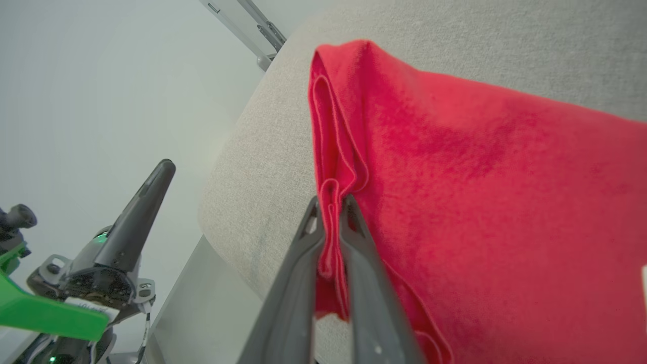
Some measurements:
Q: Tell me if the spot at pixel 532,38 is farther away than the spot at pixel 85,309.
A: Yes.
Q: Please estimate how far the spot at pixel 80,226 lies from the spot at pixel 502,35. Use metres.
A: About 0.864 meters.
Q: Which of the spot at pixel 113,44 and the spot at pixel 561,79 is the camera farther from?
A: The spot at pixel 113,44.
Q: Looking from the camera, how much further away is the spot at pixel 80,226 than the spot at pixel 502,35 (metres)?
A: About 0.360 meters.
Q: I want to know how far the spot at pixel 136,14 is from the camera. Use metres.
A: About 0.627 meters.
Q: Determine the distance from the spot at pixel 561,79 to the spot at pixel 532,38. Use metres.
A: About 0.053 meters.
